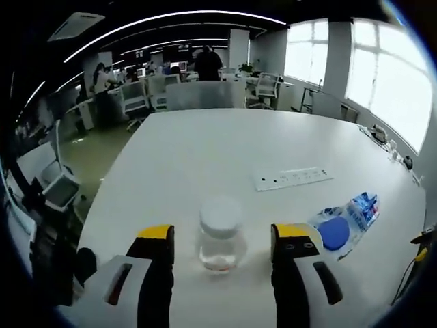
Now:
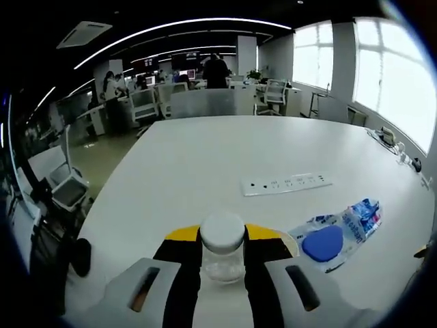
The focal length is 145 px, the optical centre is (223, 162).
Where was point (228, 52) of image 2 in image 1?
[220, 44]
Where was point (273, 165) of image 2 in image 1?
[278, 159]
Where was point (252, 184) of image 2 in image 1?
[263, 179]
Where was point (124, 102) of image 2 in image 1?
[114, 94]
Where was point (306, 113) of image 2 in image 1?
[297, 108]
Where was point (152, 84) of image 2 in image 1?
[143, 76]
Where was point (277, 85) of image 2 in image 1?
[269, 78]
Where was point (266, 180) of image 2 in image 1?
[275, 175]
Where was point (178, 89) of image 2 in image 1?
[170, 81]
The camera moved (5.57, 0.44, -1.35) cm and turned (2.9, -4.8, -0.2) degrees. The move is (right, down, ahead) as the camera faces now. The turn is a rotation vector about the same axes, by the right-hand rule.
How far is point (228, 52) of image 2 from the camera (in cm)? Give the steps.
In image 1: (220, 44)
Lens distortion: too large to triangulate
Estimated depth ≈ 448.9 cm
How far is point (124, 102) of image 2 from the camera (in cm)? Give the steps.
In image 1: (114, 94)
Lens distortion: too large to triangulate
Estimated depth ≈ 235.1 cm
